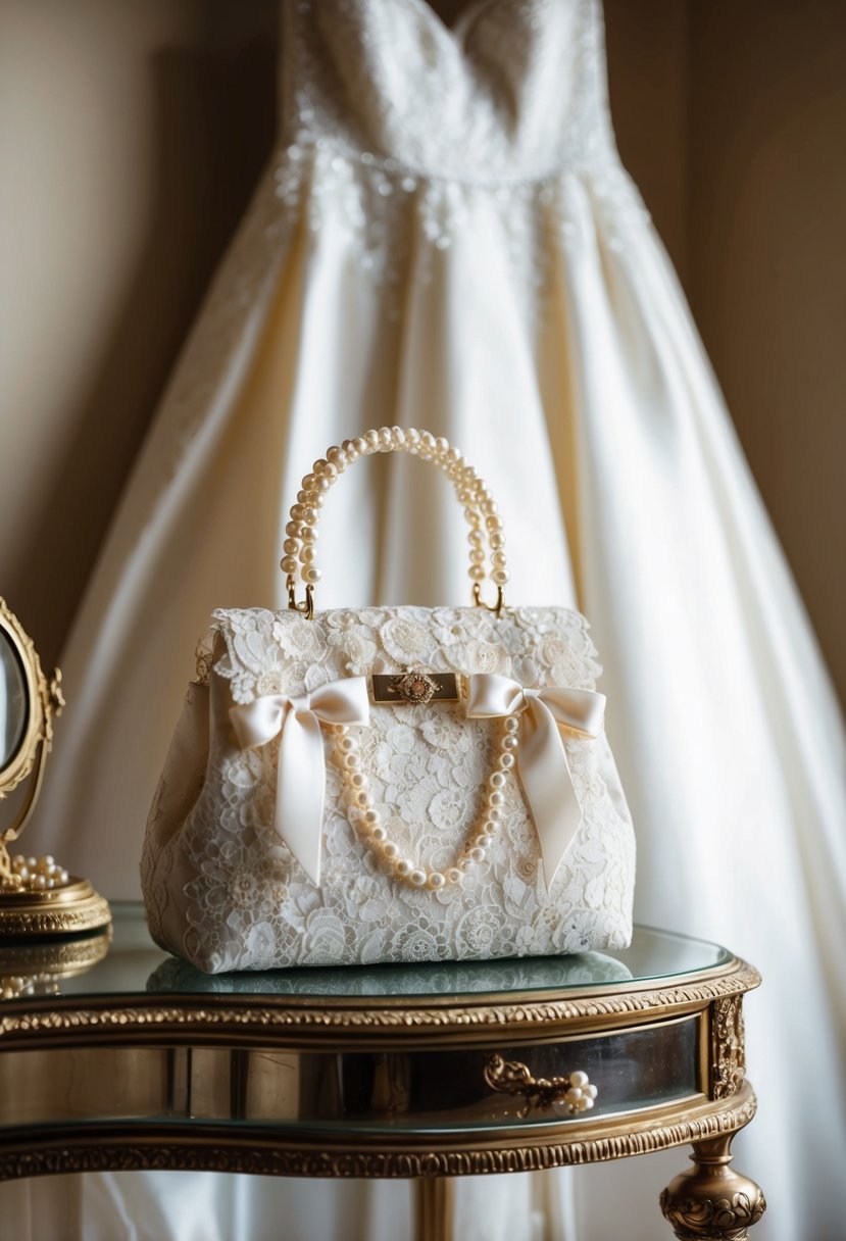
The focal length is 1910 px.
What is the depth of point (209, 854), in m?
0.935
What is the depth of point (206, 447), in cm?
127.0
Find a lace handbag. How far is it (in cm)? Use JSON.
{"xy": [391, 774], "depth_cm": 96.8}
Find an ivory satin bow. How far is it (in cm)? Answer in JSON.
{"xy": [542, 752], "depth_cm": 97.8}
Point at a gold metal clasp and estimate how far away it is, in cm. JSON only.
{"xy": [414, 688], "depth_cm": 97.7}
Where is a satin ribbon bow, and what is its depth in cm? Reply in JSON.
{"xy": [301, 756], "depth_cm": 93.7}
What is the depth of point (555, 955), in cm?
99.9
